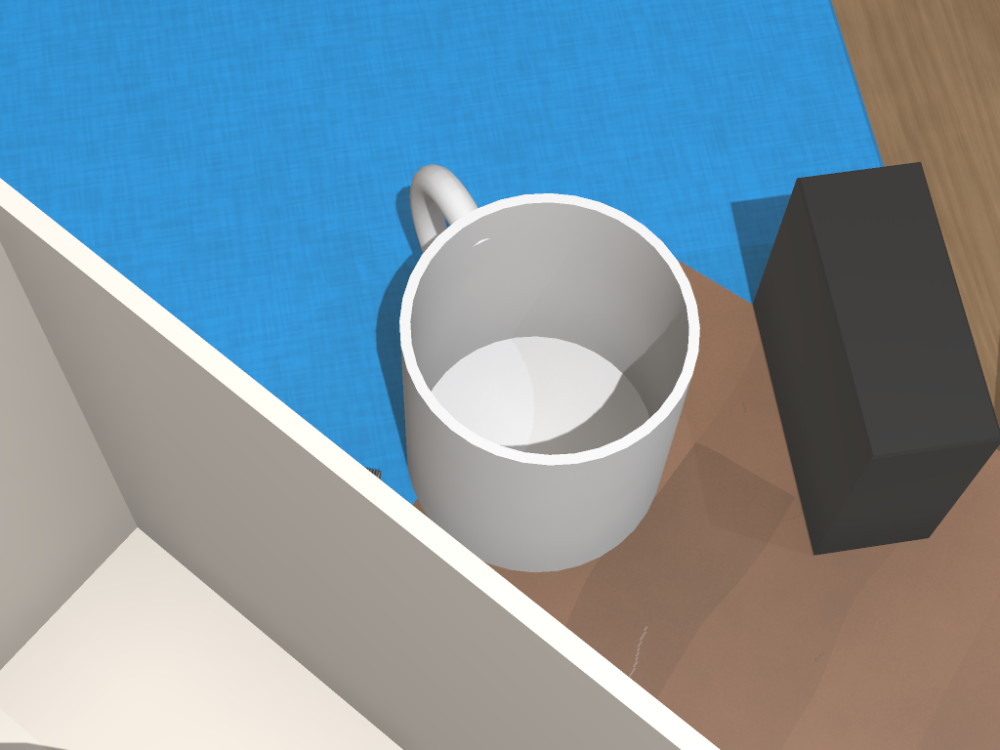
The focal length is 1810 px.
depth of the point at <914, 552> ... 0.578 meters.
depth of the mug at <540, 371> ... 0.595 meters.
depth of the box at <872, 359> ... 0.509 meters.
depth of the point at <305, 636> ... 0.512 meters.
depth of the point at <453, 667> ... 0.409 meters.
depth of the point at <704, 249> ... 0.620 meters.
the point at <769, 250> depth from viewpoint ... 0.621 meters.
